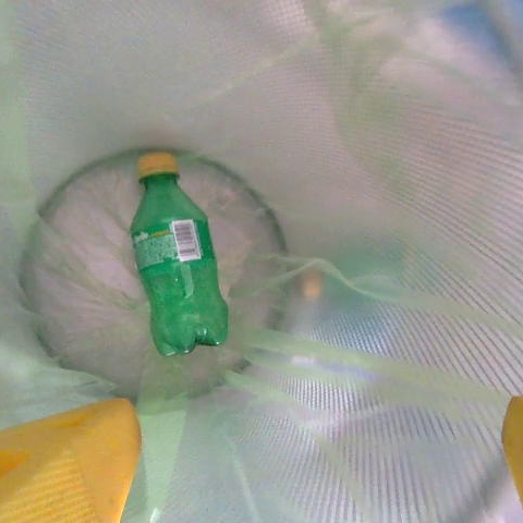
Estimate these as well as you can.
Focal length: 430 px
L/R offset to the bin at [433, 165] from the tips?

Right by 6.0 cm

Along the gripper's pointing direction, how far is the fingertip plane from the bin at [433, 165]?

About 15.4 cm

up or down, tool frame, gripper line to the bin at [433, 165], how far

Up by 2.0 cm

